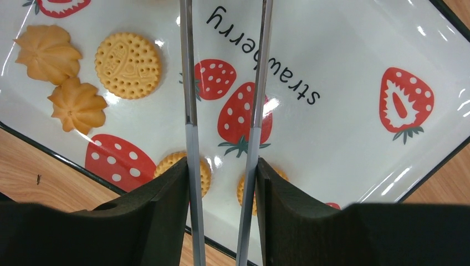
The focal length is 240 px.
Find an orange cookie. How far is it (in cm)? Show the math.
Location: (78, 105)
Edge pixels: (62, 84), (91, 128)
Size in the image = sqrt((91 - 62)^2 + (128 - 84)^2) = 53 px
Physical size ≈ 3.9 cm
Depth = focal length * physical size / size in the image = 240 * 3.9 / 53 = 17.7 cm
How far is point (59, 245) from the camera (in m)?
0.041
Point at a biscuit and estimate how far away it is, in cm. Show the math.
Location: (49, 56)
Edge pixels: (18, 55), (81, 55)
Size in the image = 81 - 18 = 63 px
Physical size ≈ 4.4 cm
Depth = focal length * physical size / size in the image = 240 * 4.4 / 63 = 16.8 cm
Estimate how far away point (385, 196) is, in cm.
23.1
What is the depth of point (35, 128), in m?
0.197
